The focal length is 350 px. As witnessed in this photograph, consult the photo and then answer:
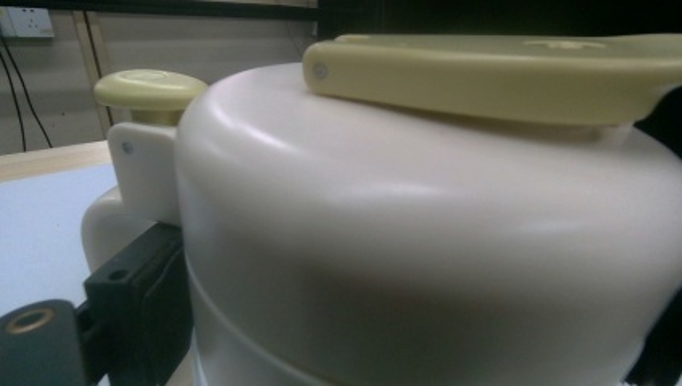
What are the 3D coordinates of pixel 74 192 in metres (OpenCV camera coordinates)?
(-0.191, -0.001, 0.248)

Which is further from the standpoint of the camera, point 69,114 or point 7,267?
point 69,114

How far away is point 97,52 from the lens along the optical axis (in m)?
1.128

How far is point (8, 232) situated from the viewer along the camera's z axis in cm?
20.6

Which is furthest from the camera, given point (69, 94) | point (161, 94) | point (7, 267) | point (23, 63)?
point (69, 94)

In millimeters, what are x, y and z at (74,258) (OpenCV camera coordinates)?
(-150, 37, 195)

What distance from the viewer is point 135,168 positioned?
0.083 metres

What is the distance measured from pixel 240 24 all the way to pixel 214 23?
106 mm

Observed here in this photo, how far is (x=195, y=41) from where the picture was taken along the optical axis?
51.24 inches

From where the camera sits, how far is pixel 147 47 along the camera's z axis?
1214 millimetres

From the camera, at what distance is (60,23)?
103.6 centimetres

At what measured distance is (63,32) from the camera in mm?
1052

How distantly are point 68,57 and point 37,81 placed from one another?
114mm

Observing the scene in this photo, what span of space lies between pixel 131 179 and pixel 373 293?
6.9cm

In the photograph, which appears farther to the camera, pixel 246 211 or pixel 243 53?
pixel 243 53

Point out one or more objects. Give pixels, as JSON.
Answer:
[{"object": "cream lid", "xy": [484, 82]}]

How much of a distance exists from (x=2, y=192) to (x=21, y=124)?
113.3 centimetres

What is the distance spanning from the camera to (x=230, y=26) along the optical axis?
4.462 feet
